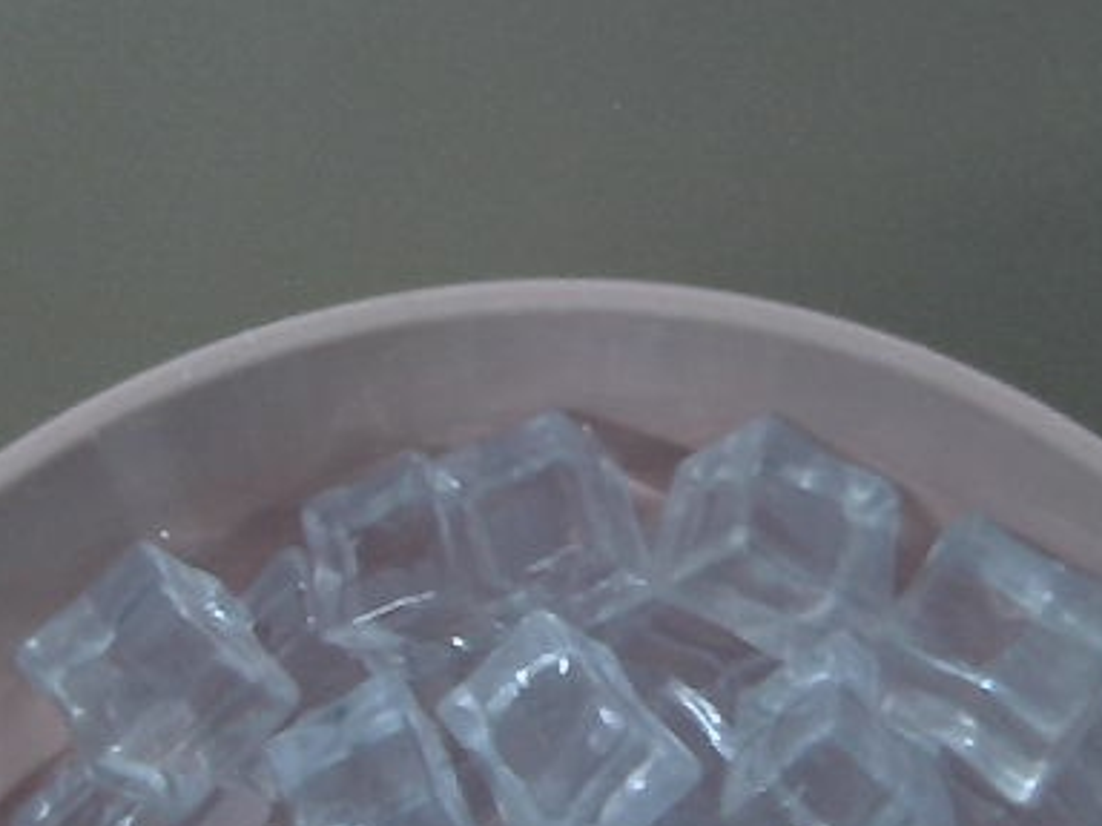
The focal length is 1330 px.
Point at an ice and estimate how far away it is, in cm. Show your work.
Position in the image: (170, 695)
Opposite edges: (84, 593), (240, 770)
Size in the image = √((240 - 84)² + (770 - 593)²) = 236 px
Real size ≈ 3.0 cm
Distance = focal length × real size / size in the image = 1330 × 3.0 / 236 = 16.9 cm
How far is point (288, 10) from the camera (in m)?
0.25
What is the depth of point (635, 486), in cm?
17.6
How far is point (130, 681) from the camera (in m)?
0.17
